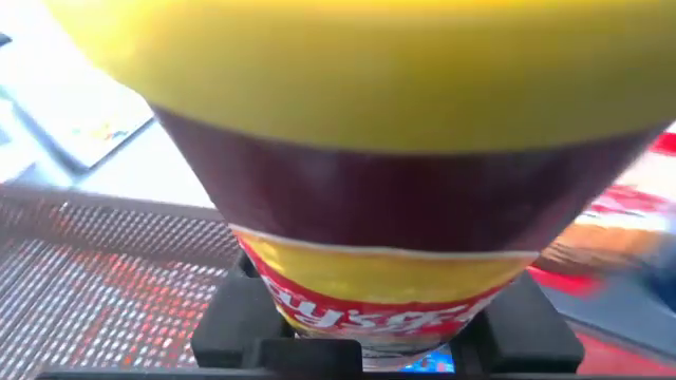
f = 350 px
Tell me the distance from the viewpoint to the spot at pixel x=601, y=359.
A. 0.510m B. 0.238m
B
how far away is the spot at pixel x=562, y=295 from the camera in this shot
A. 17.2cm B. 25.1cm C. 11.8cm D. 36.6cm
B
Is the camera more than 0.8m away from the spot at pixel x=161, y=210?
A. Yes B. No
B
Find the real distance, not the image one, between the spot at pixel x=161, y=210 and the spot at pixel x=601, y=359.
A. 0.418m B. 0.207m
A
